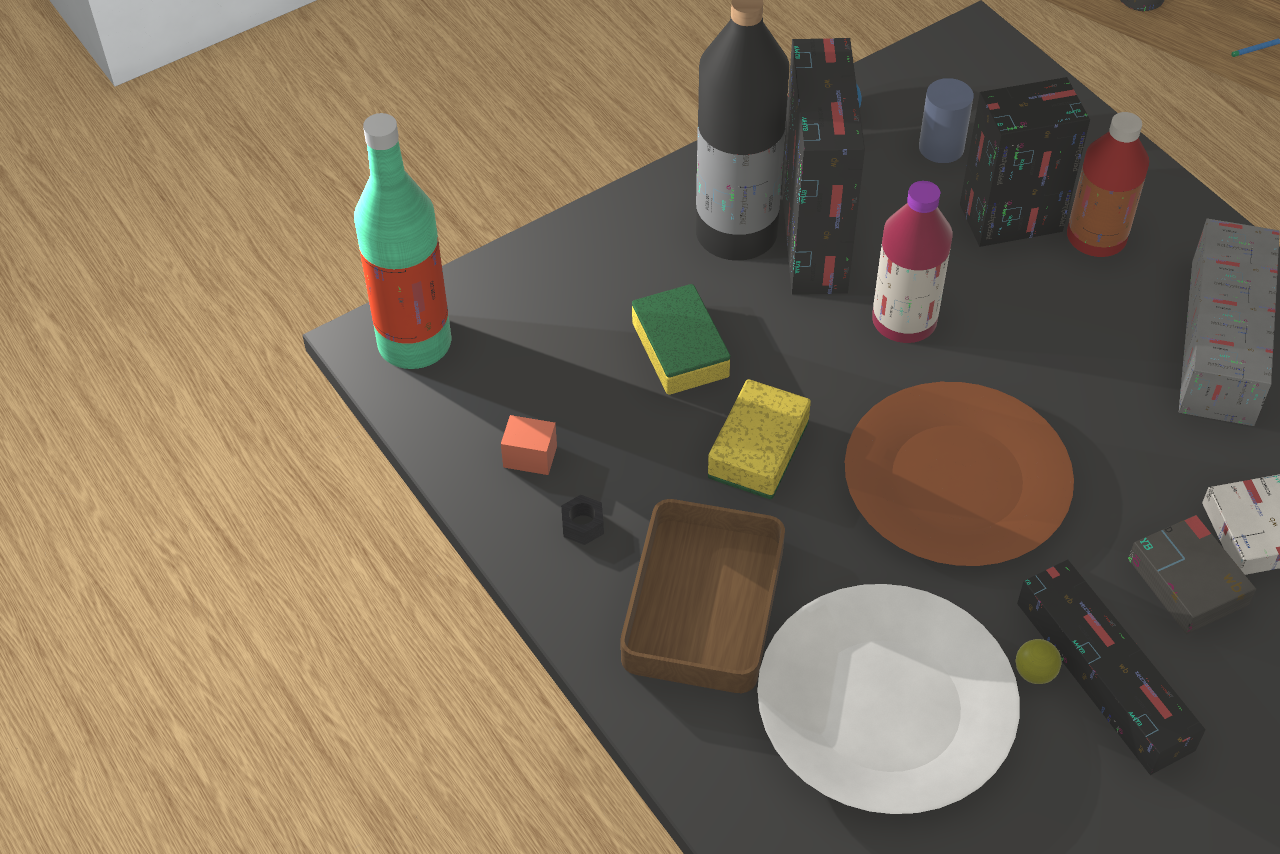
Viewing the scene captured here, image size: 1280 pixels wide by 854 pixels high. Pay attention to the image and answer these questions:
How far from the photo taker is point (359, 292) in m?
2.917

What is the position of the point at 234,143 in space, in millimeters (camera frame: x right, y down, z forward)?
(-663, -464, 3116)

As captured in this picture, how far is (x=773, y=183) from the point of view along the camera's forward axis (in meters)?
1.943

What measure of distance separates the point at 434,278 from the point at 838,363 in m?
0.416

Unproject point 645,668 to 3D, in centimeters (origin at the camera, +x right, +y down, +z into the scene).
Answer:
(0.5, 21.5, 169.8)

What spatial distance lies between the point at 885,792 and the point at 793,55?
29.12 inches

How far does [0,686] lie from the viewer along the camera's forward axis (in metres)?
2.504

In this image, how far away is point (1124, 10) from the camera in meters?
3.274

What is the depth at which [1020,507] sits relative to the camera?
181.1cm

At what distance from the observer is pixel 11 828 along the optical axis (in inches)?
93.75

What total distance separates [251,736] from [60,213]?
1.020 metres

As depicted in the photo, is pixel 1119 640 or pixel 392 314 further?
pixel 392 314

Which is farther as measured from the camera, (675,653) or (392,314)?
(392,314)

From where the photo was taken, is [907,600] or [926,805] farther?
[907,600]

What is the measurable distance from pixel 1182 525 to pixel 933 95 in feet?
1.842

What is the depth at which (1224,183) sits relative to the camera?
304.3 centimetres

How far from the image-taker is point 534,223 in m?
2.048
